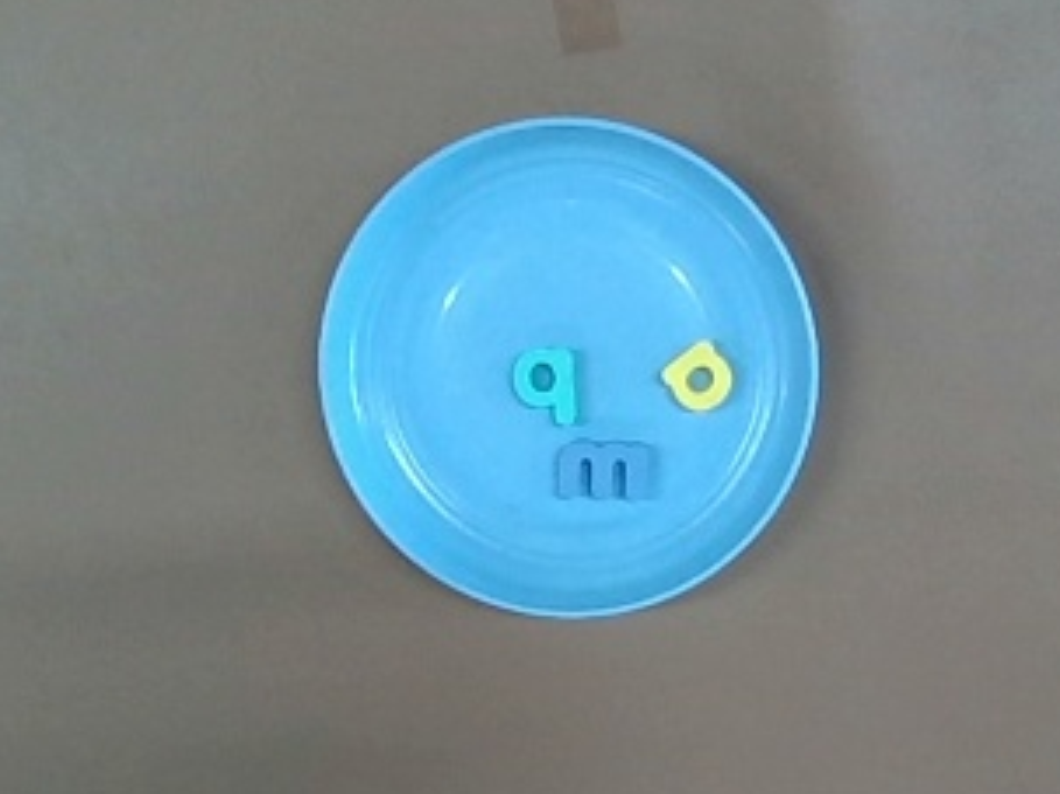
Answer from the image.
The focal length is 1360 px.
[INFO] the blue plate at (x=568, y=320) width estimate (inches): 8
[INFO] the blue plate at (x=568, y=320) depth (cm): 55
